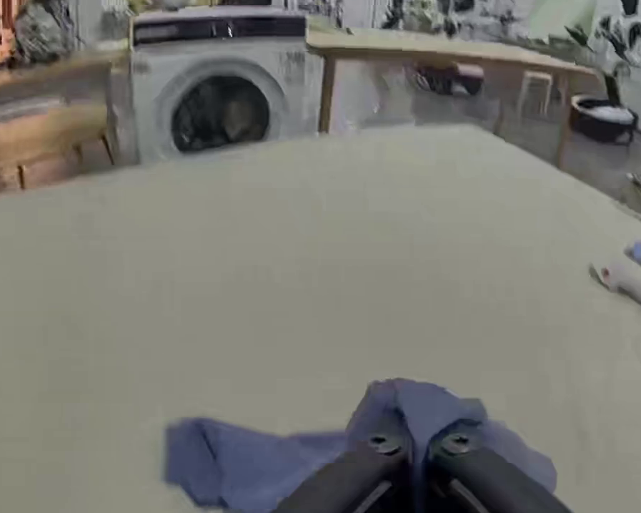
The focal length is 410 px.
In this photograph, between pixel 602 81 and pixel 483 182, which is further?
pixel 602 81

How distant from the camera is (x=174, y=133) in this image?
51.57 inches

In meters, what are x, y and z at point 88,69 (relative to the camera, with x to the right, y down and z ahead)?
(-0.797, -0.584, 1.136)

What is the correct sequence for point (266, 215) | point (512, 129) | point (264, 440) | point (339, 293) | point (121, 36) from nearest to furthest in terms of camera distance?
point (264, 440)
point (339, 293)
point (266, 215)
point (512, 129)
point (121, 36)

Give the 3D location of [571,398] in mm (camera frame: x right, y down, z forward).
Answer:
(254, 155, 354)

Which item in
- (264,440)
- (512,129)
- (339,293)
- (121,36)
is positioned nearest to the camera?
(264,440)

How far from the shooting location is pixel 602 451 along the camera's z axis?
298 millimetres

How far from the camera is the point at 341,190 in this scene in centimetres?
72.8

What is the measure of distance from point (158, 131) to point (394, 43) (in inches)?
38.35

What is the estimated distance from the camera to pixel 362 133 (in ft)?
3.291

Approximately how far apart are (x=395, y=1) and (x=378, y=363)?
6901mm

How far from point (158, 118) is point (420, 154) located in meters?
0.881

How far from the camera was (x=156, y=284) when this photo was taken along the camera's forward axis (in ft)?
1.673

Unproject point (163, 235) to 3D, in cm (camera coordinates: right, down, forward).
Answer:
(-24.3, -3.0, 60.5)

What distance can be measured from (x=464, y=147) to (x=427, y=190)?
0.306m

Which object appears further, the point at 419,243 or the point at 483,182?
the point at 483,182

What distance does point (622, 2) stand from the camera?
2535 mm

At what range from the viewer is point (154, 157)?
1.317 meters

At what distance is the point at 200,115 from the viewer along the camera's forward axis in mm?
1325

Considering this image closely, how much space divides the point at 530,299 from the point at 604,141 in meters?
3.767

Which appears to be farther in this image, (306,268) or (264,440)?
(306,268)

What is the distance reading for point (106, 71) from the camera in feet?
3.844

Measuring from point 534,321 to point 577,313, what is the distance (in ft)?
0.236
